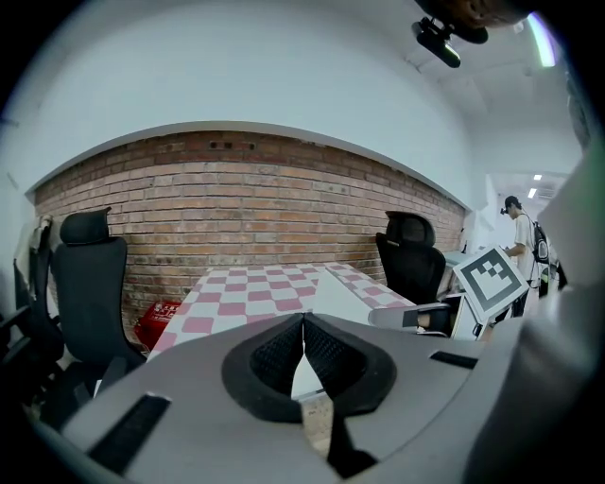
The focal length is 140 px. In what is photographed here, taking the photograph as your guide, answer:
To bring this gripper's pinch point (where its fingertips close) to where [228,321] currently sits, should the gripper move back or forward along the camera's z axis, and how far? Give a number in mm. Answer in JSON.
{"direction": "forward", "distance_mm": 224}

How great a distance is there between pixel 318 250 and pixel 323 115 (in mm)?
718

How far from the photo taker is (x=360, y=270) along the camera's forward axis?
0.97 meters

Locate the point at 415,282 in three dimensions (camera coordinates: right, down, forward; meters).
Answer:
(0.593, 0.206, 0.616)

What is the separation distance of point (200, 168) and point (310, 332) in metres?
0.81

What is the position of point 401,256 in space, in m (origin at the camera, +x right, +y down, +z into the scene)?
(0.545, 0.076, 0.688)

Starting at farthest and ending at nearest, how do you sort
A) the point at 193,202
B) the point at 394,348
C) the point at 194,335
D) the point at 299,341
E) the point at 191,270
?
the point at 191,270
the point at 193,202
the point at 194,335
the point at 299,341
the point at 394,348

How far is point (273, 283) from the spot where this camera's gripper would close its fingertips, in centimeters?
49.9

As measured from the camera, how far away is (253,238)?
71.2 centimetres

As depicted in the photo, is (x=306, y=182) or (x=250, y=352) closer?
(x=250, y=352)

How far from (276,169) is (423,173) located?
42.52 inches

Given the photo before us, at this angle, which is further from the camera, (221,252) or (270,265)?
(270,265)

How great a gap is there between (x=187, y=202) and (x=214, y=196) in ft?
0.47

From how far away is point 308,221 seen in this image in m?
0.78

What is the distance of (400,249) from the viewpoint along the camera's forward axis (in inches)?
26.26

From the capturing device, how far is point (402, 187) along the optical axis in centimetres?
95.1

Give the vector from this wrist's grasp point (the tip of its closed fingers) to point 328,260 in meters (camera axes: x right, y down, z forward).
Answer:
(0.157, 0.056, 0.757)

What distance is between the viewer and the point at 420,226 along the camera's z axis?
557 mm

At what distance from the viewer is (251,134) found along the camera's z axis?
0.60 metres

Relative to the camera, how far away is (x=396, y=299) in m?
0.47

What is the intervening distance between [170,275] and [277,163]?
83.8 cm

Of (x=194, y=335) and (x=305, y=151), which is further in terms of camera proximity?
(x=305, y=151)

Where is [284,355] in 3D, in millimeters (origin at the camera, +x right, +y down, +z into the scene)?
(-11, 72, 77)

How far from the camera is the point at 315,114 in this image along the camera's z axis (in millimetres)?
543

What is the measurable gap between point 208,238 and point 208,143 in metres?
0.48

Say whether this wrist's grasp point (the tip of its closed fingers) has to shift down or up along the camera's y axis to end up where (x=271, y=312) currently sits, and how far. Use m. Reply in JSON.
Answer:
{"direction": "down", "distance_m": 0.155}

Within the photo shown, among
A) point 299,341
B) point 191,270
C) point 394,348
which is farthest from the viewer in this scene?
point 191,270
